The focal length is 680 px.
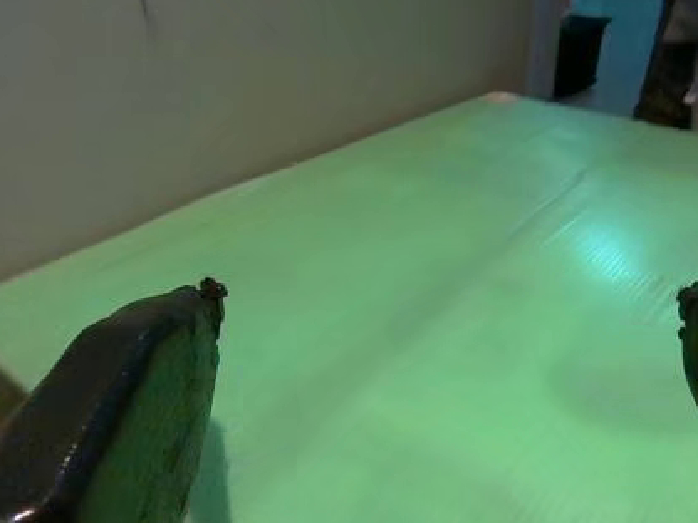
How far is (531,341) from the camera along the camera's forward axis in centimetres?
29.3

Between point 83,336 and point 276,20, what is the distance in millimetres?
379

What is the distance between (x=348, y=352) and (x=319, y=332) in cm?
1.9

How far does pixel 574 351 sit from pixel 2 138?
0.274 metres

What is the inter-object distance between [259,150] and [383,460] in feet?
0.869

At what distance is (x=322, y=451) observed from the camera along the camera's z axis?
0.241 meters

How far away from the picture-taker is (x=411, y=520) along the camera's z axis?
21.5 cm

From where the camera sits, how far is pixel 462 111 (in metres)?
0.581

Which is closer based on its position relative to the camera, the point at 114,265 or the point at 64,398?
the point at 64,398

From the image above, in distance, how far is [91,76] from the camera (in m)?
0.349

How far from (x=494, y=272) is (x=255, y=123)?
18.8cm

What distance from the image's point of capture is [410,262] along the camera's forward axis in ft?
1.164

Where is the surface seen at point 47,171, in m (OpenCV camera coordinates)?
(-0.147, -0.044, 0.347)

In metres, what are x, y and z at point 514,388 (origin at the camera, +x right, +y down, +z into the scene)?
(0.064, 0.050, 0.267)

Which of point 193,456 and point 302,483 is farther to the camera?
point 302,483

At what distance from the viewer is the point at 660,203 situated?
41.9 cm

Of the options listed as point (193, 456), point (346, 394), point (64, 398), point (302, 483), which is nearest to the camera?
point (64, 398)

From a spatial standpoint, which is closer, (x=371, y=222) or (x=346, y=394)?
(x=346, y=394)

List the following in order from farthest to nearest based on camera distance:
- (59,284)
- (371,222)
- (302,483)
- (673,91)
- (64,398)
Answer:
(673,91) > (371,222) > (59,284) > (302,483) > (64,398)

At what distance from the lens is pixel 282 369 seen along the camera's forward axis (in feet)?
0.920

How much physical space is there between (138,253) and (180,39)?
119 millimetres

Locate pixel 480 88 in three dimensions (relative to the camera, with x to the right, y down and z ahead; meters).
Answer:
(0.125, -0.166, 0.645)

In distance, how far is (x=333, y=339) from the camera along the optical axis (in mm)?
298
